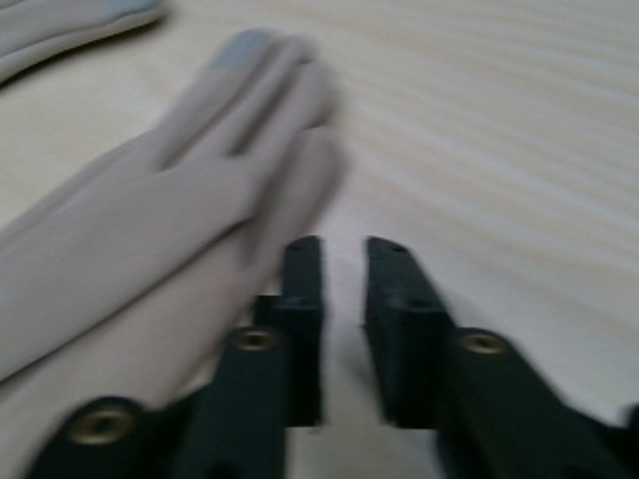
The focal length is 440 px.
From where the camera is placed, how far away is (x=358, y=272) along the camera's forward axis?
130mm

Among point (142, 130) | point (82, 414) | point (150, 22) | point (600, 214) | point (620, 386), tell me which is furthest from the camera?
point (150, 22)

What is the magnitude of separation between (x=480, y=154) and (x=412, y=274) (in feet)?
0.298

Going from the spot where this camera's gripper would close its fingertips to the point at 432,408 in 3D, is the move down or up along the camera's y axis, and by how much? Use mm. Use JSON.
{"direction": "down", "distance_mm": 22}

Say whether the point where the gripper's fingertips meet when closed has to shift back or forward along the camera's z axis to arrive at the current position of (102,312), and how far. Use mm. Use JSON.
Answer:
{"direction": "back", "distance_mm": 19}

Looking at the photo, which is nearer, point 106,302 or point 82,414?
point 82,414

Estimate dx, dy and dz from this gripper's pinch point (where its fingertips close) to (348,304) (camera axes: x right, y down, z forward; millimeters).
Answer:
(4, 11, 7)

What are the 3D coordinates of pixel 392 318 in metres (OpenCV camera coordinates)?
(0.012, 0.013, 0.073)

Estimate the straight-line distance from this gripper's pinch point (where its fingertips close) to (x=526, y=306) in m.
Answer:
0.060

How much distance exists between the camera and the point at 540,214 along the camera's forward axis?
144mm

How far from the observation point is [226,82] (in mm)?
156

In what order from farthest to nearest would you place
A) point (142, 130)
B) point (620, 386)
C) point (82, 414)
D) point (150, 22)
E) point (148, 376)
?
point (150, 22), point (142, 130), point (620, 386), point (148, 376), point (82, 414)

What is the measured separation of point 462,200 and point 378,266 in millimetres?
73

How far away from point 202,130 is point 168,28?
0.288ft

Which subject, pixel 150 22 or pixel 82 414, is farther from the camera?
pixel 150 22

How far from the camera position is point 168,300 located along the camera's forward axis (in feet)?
0.318

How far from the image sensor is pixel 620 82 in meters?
0.169

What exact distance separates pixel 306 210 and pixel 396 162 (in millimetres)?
43

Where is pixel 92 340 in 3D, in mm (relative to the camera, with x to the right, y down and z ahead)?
(-51, 23, 94)

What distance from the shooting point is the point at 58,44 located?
7.45 inches

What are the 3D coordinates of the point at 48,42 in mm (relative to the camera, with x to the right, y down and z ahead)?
(-123, -89, 190)

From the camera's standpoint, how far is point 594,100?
0.165 m

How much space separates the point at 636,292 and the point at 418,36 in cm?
12.8

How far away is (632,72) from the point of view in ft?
0.561

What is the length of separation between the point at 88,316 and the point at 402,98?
135mm

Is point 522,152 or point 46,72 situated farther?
point 46,72

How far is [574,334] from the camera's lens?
0.124 m
